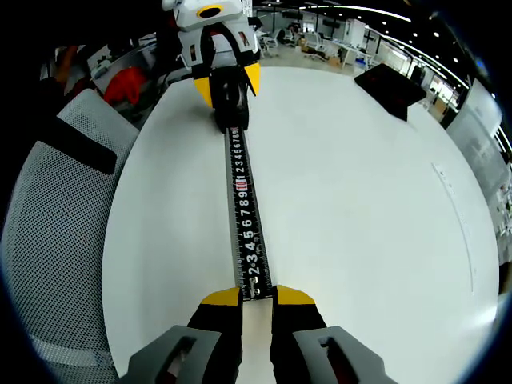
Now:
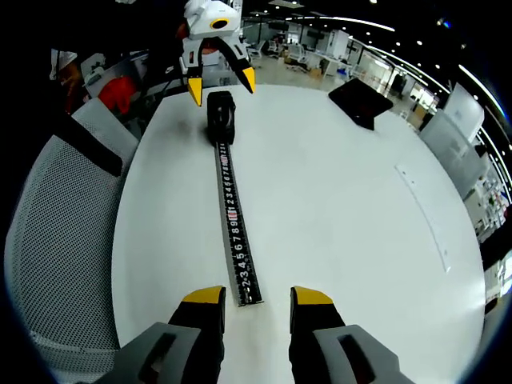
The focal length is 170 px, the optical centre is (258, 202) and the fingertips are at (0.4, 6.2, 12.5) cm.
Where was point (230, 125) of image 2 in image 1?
[241, 105]
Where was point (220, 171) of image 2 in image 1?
[229, 159]
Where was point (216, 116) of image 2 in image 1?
[222, 95]
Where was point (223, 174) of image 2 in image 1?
[235, 161]
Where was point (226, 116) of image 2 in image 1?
[234, 94]
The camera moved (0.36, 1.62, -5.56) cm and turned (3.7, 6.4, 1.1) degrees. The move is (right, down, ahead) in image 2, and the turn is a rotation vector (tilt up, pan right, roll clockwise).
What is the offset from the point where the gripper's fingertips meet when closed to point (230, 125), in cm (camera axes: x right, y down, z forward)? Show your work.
Same point in image 1: (241, 105)
Lens distortion: too large to triangulate
Depth ≈ 25.8 cm
Right of the camera ≈ -4.7 cm
Down from the camera ≈ -12.9 cm
From the fingertips = (right, down, depth) - fingertips = (-4.7, -12.9, 25.8) - (0.4, 6.2, 12.5) = (-5.1, -19.1, 13.3) cm
Is that point where the fingertips would close? no
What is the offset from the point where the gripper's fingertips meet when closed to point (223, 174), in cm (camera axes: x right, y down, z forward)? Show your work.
Same point in image 1: (235, 161)
Lens distortion: small
Corrected for the turn = (235, 161) rotated by (-3.7, -6.4, -1.1) degrees = (215, 172)
Disparity in x = 215 - 223 = -8 px, too small to triangulate
Depth ≈ 22.6 cm
Right of the camera ≈ -4.7 cm
Down from the camera ≈ -3.9 cm
From the fingertips = (right, down, depth) - fingertips = (-4.7, -3.9, 22.6) - (0.4, 6.2, 12.5) = (-5.1, -10.1, 10.1) cm
Is that point where the fingertips would close? no
